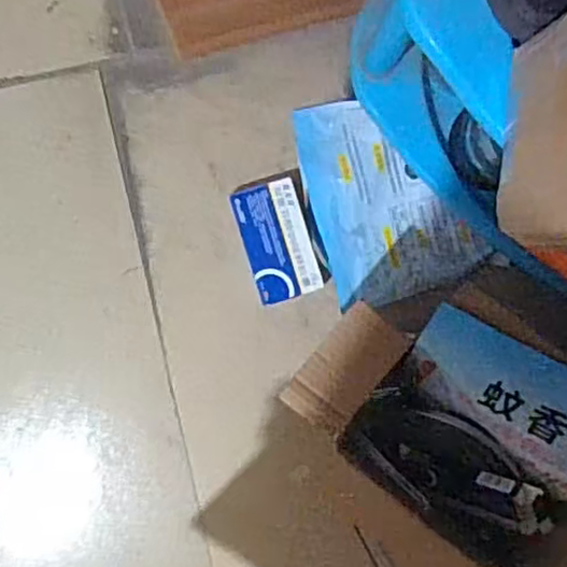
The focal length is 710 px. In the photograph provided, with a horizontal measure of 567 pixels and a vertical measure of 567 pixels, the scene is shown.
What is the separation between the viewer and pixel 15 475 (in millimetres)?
688

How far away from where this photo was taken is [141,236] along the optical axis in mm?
680

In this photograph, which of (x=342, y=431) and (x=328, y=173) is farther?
(x=328, y=173)

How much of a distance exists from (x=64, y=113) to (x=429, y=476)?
18.82 inches

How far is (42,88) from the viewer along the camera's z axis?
670mm

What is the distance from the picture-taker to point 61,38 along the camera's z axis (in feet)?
2.20

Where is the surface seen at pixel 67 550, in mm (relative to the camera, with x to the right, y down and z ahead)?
(-211, 260, 695)

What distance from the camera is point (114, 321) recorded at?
68.5cm

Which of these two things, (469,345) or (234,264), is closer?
(469,345)

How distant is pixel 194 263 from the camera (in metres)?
0.69

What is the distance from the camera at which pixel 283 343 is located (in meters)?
0.70

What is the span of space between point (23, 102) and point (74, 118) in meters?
0.05

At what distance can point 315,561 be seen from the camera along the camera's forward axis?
0.70 meters

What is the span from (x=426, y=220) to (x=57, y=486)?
1.447ft

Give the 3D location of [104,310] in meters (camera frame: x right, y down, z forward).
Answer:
(-0.172, 0.026, 0.683)

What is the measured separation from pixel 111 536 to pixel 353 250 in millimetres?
366

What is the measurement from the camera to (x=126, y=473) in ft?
2.29

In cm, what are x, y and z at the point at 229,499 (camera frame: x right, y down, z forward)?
(-5.3, 21.2, 69.7)

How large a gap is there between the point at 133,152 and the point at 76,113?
0.06 meters

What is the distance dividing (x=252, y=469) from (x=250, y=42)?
16.25 inches
